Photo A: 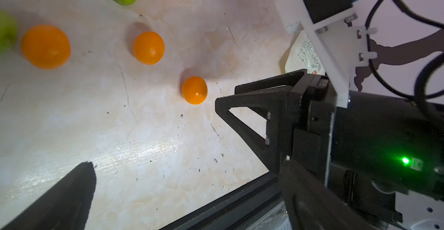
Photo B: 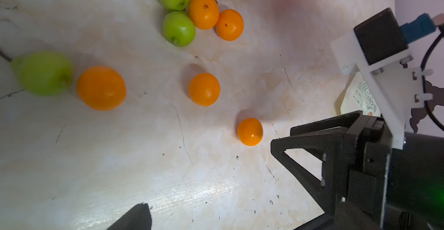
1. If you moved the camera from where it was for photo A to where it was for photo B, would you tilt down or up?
up
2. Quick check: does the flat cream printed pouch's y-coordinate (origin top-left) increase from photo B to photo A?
no
